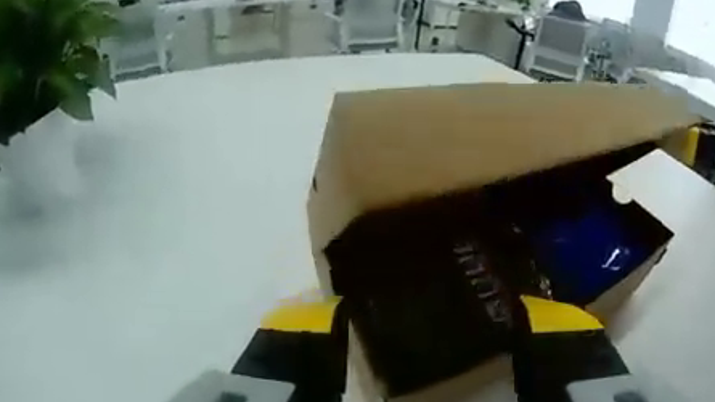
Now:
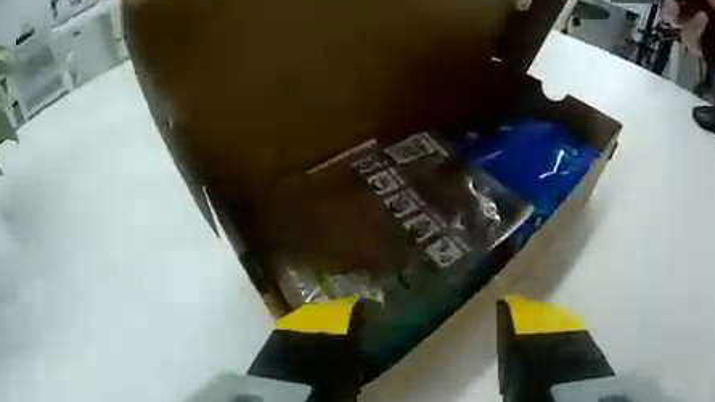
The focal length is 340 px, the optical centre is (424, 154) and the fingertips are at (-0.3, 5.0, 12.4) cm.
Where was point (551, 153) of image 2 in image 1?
[608, 248]
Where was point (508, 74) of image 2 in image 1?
[593, 177]
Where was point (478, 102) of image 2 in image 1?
[559, 193]
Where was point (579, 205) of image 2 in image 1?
[623, 297]
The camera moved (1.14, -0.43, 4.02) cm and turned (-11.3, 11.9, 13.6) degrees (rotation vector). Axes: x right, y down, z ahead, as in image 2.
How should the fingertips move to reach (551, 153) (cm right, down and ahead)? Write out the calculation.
In image 1: (608, 248)
Lens distortion: too large to triangulate
Depth ≈ 26.7 cm
Right of the camera ≈ 10.5 cm
Down from the camera ≈ 0.0 cm
Offset = (right, down, depth) - fingertips = (10.5, 0.0, 26.7) - (-0.3, 5.0, 12.4) = (10.8, -5.0, 14.3) cm
Is that point where the fingertips would close? no
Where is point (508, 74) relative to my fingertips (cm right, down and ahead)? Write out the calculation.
In image 1: (593, 177)
Lens distortion: too large to triangulate
Depth ≈ 32.7 cm
Right of the camera ≈ 8.5 cm
Down from the camera ≈ -7.9 cm
Offset = (right, down, depth) - fingertips = (8.5, -7.9, 32.7) - (-0.3, 5.0, 12.4) = (8.8, -12.9, 20.3) cm
Is that point where the fingertips would close? no
